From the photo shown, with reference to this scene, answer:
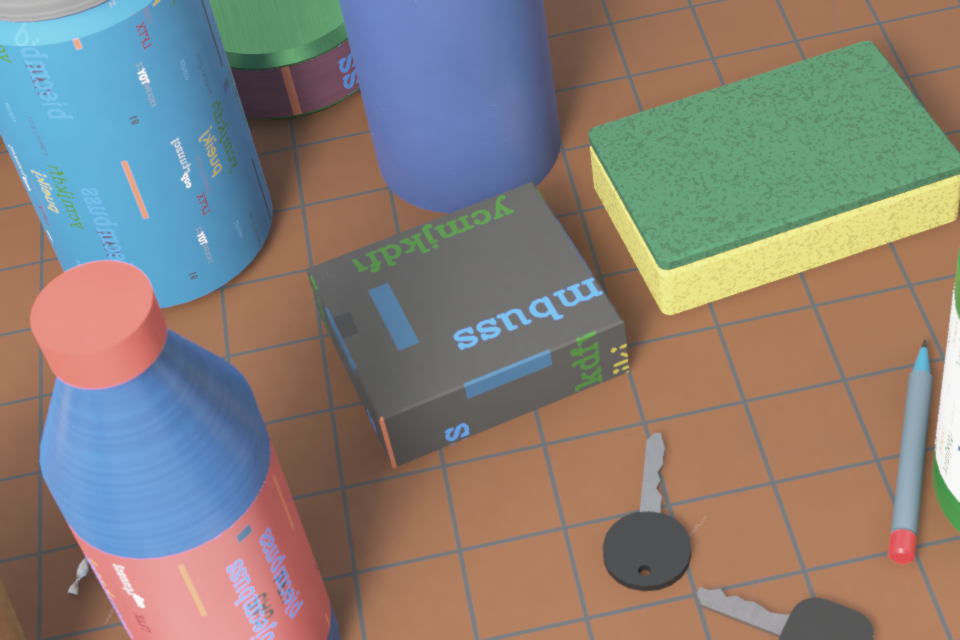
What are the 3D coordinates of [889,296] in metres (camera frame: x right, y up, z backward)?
(0.142, 0.008, -0.592)

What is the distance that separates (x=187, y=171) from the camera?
0.587 meters

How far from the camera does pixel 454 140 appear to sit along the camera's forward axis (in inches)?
24.30

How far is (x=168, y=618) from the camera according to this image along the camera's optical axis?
0.462m

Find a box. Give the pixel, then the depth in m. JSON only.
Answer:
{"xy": [468, 322], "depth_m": 0.573}

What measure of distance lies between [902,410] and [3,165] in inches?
14.70

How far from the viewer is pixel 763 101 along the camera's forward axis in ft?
2.038

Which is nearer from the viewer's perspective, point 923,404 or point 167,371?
point 167,371

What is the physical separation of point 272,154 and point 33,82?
15.0cm

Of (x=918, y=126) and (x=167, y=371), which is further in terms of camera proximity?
(x=918, y=126)

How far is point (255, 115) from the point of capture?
0.689 metres

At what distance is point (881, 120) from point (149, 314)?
1.007 ft

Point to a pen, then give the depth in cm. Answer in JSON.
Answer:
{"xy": [911, 461], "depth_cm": 53.7}

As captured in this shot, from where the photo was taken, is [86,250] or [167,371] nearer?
[167,371]

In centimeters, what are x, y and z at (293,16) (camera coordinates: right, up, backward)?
(-7.5, 12.1, -68.1)

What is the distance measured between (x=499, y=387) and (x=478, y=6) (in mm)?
129

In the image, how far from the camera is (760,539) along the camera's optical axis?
535 millimetres

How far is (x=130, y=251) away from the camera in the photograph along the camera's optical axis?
0.602 m

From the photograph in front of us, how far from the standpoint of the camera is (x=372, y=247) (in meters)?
0.602
